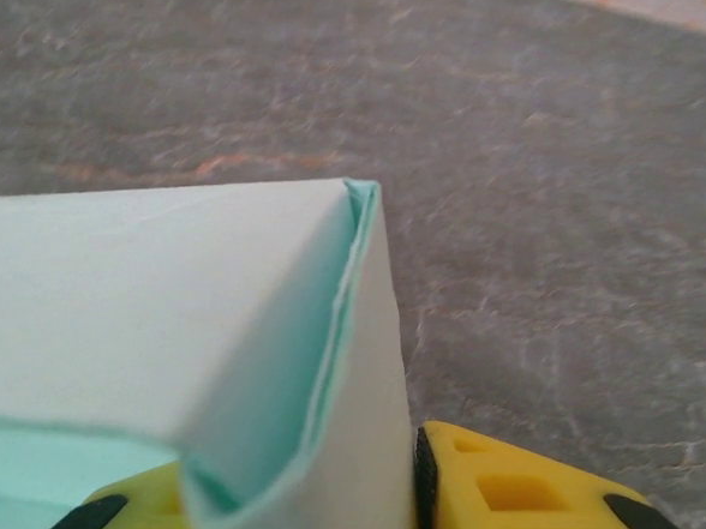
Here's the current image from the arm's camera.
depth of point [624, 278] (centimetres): 25.8
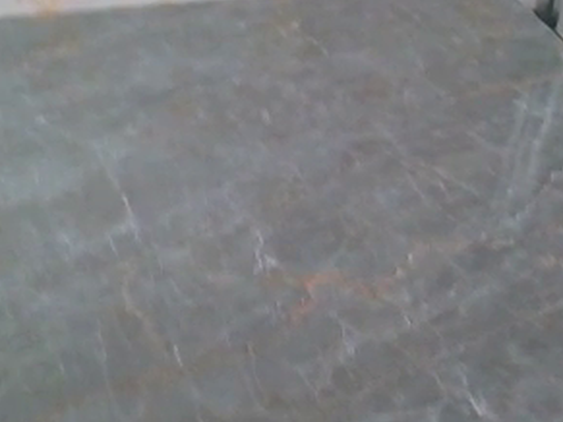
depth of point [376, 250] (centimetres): 31.1
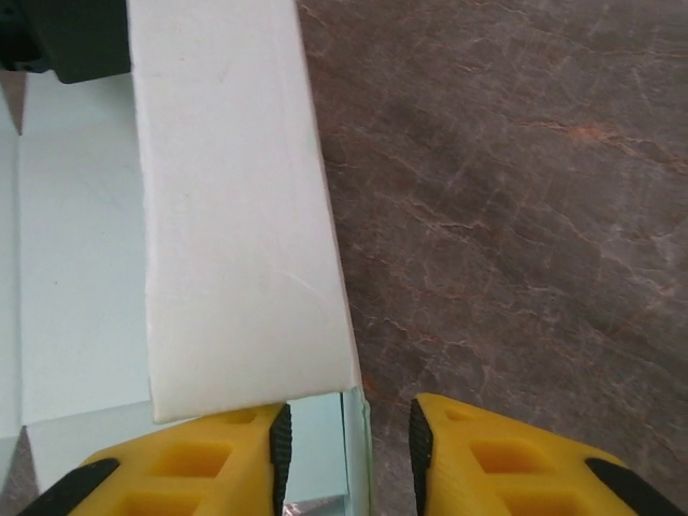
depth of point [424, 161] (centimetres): 22.4
